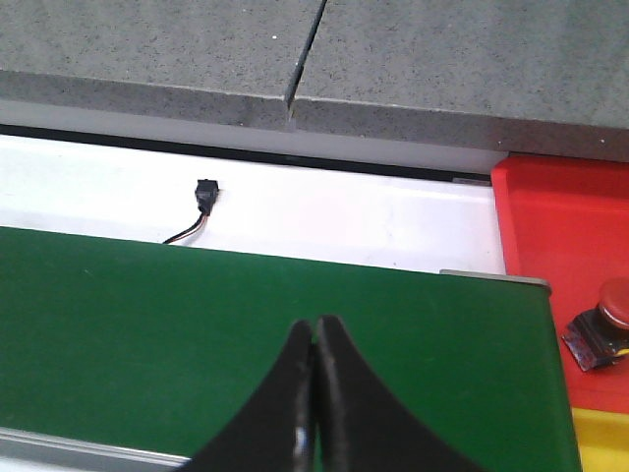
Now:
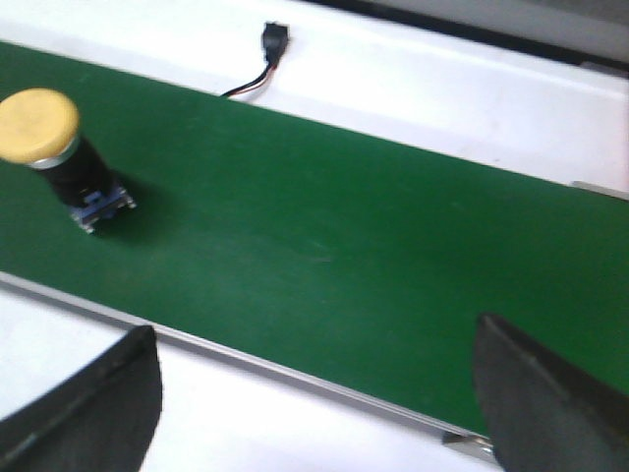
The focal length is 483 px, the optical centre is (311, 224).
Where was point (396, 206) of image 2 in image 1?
[305, 308]
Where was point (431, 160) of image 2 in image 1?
[330, 269]
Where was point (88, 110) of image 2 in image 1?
[47, 269]
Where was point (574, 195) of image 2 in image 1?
[441, 280]
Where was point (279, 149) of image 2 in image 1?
[207, 278]
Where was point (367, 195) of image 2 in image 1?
[281, 303]
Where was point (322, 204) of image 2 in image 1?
[245, 316]
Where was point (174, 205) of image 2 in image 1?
[121, 335]
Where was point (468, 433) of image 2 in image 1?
out of view
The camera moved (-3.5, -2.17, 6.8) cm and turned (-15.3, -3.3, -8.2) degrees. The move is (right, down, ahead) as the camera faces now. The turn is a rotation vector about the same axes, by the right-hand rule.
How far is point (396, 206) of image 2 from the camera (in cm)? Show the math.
Same point in image 1: (305, 308)
Lens distortion: small
Corrected for the turn = (305, 308) rotated by (15.3, 3.3, 8.2) degrees = (330, 179)
Disparity in x = 330 − 396 = -66 px
Pixels from centre = 330 − 311 = 19 px
Depth = (focal length × move right − pixels from centre × move ahead) / disparity = (483 × (-3.5) − 19 × 6.8) / (-66) = (-1690.5 − 129.2) / (-66) = -1819.7 / (-66) = 27.6 cm
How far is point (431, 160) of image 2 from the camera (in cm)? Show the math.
Same point in image 1: (330, 269)
Lens distortion: small
Corrected for the turn = (330, 269) rotated by (15.3, 3.3, 8.2) degrees = (361, 144)
Disparity in x = 361 − 431 = -70 px
Pixels from centre = 361 − 311 = 50 px
Depth = (focal length × move right − pixels from centre × move ahead) / disparity = (483 × (-3.5) − 50 × 6.8) / (-70) = (-1690.5 − 340) / (-70) = -2030.5 / (-70) = 29.0 cm
